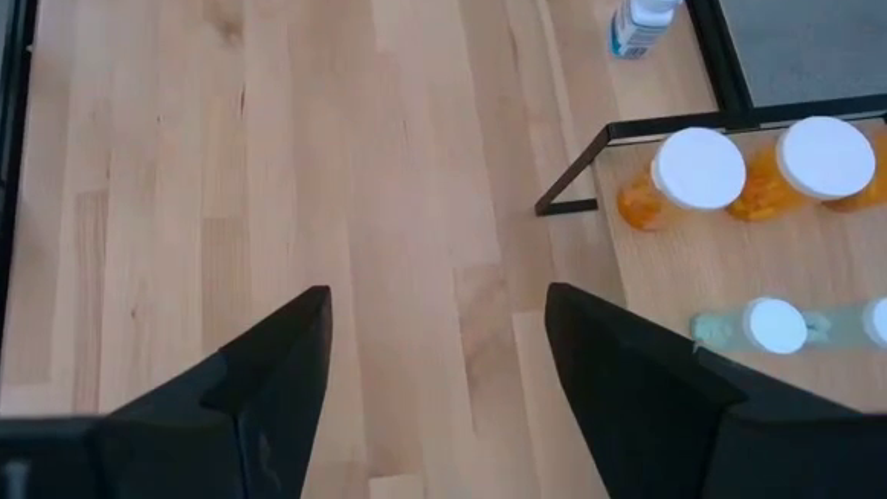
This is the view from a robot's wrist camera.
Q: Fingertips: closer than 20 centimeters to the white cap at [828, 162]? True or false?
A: false
